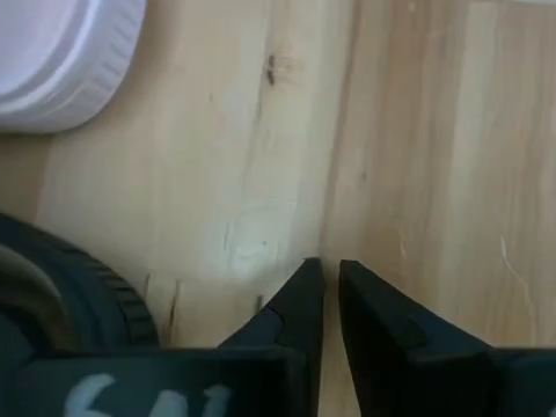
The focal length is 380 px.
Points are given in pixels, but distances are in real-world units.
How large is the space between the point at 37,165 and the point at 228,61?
7.1 cm

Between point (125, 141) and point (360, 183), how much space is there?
0.075 metres

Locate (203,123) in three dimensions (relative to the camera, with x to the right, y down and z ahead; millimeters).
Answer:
(-23, -26, 117)

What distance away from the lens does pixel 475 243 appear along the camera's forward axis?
0.316 ft

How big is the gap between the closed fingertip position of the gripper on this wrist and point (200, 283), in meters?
0.039

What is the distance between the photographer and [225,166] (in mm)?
114

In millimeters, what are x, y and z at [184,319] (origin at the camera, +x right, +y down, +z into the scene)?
(-27, 33, 112)

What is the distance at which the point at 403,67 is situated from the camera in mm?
107

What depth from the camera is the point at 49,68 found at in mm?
105

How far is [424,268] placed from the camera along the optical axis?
9.9cm

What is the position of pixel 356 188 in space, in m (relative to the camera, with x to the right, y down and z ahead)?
(0.022, -0.006, 0.105)

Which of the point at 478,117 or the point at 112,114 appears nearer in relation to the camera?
the point at 478,117

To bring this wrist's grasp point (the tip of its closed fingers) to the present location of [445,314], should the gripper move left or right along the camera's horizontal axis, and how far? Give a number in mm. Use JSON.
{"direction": "right", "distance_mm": 28}

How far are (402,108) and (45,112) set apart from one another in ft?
0.344

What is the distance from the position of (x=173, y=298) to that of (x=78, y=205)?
0.044m

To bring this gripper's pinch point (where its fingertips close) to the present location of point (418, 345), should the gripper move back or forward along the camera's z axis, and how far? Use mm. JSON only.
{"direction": "back", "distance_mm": 51}

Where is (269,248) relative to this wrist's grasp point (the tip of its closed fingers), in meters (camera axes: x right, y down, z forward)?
(-0.019, -0.009, 0.000)

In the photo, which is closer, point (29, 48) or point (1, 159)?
point (29, 48)

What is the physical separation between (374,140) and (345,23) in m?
0.037

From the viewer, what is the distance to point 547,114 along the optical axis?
0.097m

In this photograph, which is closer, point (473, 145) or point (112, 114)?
point (473, 145)

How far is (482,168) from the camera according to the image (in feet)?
0.321

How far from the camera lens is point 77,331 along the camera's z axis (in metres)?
0.093

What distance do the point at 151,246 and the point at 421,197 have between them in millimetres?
81

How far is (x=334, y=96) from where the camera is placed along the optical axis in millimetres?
110
